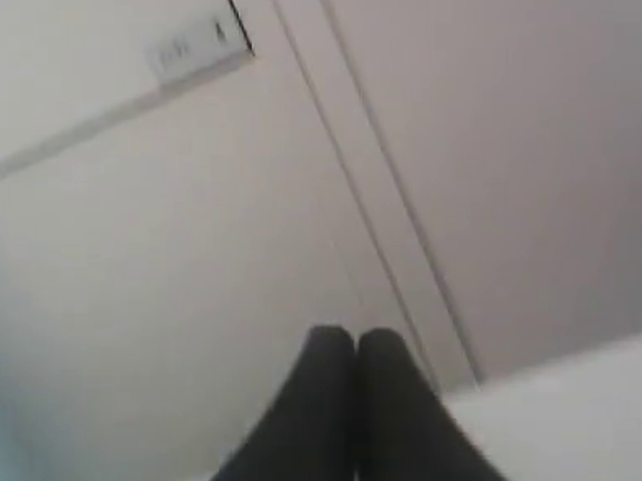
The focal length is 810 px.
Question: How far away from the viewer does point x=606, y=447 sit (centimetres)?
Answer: 57.3 cm

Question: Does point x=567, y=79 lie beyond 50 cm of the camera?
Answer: Yes

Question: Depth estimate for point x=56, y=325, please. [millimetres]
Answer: 1352 mm

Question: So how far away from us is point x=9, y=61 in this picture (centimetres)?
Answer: 124.1 cm

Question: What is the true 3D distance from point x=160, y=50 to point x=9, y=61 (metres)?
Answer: 0.253 m

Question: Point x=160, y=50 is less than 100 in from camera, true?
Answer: Yes

